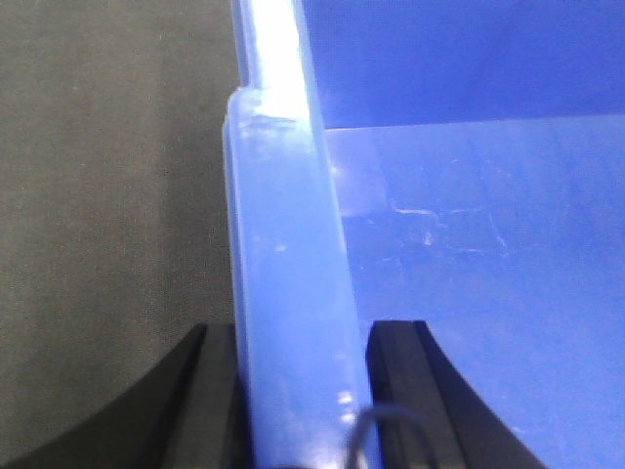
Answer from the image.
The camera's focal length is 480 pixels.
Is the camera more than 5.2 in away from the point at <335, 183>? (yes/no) yes
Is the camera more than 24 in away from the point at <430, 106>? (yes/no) no
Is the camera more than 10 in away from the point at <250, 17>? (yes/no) no
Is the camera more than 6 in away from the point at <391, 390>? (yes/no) no
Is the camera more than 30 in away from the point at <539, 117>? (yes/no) no
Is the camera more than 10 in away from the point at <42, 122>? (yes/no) yes
